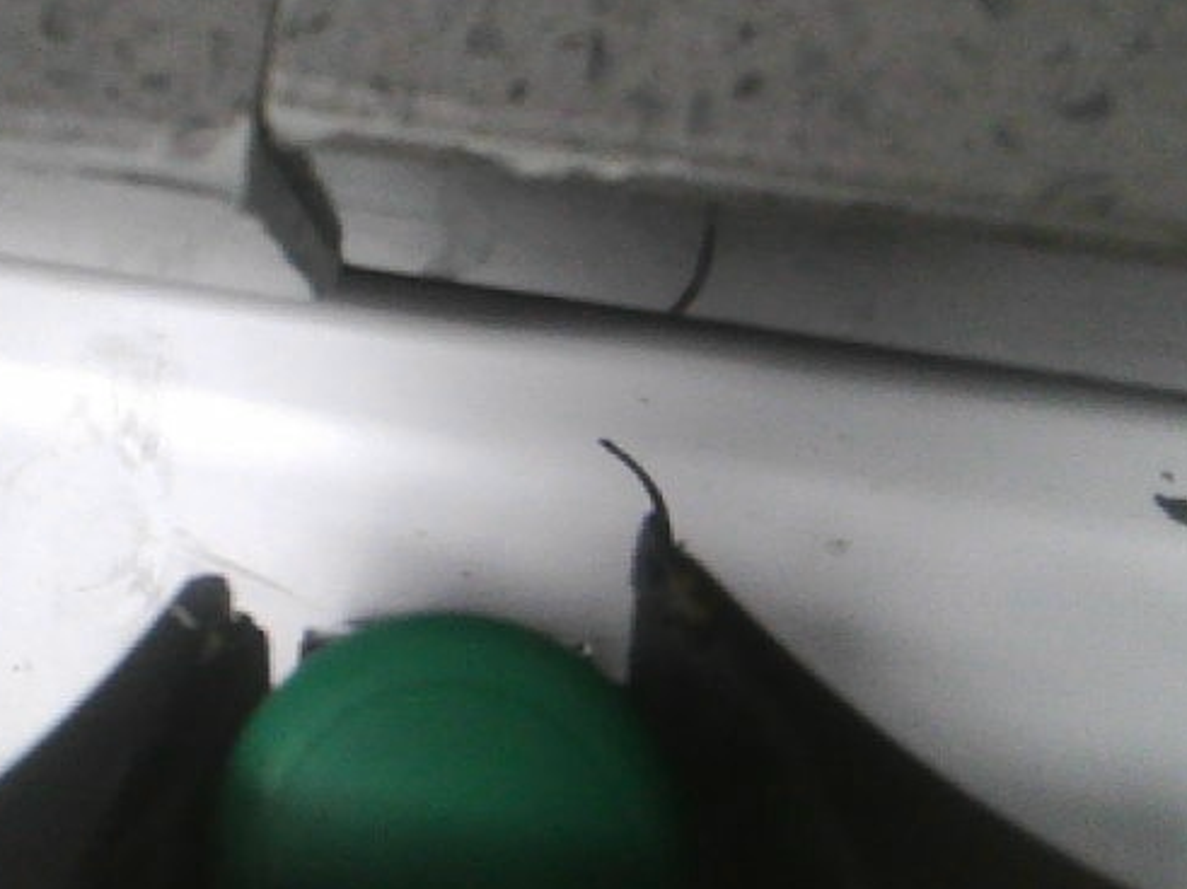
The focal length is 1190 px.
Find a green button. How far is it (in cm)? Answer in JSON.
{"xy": [446, 776], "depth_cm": 8.6}
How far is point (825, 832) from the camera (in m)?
0.070
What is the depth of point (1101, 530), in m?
0.166
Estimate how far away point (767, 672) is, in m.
0.090
